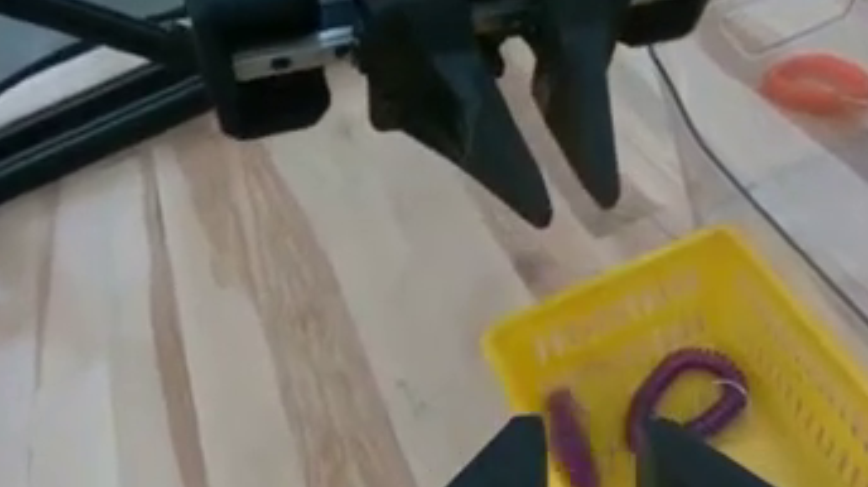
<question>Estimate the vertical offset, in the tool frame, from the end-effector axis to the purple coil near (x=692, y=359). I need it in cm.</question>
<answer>down 8.9 cm</answer>
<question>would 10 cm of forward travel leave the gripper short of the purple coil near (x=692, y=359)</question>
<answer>yes</answer>
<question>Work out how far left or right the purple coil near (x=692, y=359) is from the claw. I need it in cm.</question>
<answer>right 6.6 cm</answer>
